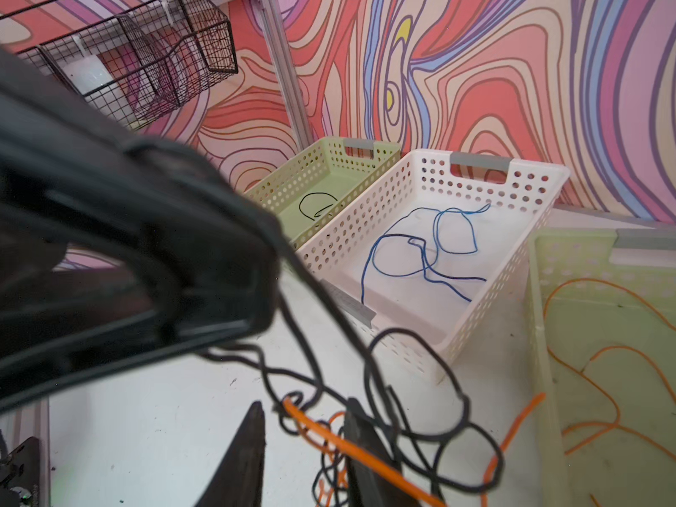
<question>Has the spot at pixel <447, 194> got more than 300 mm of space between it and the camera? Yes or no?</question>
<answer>yes</answer>
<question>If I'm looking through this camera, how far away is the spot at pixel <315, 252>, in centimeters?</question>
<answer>approx. 39.8 cm</answer>
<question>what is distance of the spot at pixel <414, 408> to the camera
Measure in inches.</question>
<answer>approx. 11.8 in</answer>
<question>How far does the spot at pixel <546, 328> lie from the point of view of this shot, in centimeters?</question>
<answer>approx. 32.8 cm</answer>
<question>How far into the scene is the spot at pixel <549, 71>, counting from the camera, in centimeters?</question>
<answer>approx. 40.6 cm</answer>
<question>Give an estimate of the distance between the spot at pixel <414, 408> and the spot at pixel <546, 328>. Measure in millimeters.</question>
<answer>approx. 160 mm</answer>
